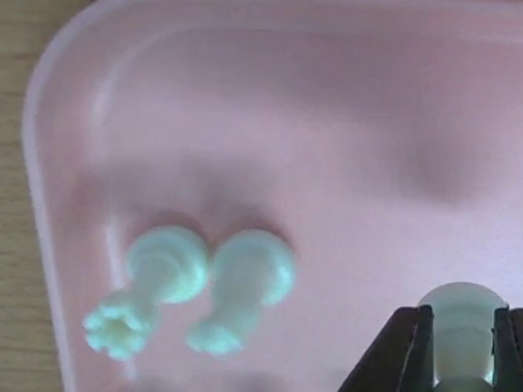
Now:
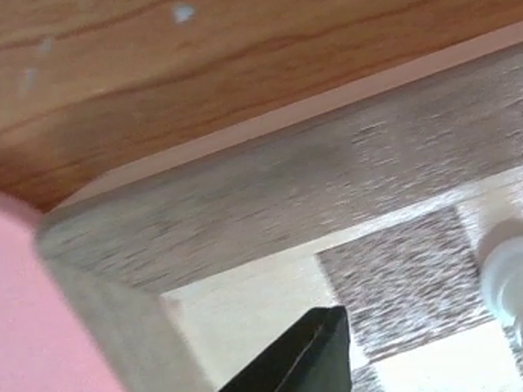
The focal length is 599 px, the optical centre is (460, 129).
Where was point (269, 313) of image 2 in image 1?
out of view
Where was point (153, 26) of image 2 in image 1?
out of view
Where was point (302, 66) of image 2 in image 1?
out of view
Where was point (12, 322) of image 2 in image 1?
out of view
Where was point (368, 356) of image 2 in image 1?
out of view
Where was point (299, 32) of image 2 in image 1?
out of view
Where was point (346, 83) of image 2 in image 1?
out of view
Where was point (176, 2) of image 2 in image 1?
out of view
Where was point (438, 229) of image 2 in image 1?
out of view
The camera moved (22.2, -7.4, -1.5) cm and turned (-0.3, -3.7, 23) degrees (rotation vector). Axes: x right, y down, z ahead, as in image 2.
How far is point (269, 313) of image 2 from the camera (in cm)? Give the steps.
In image 1: out of view, so can't triangulate
Depth by eye ≈ 12.6 cm
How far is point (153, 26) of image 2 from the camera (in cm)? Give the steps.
In image 1: out of view, so can't triangulate
Depth by eye ≈ 13.1 cm
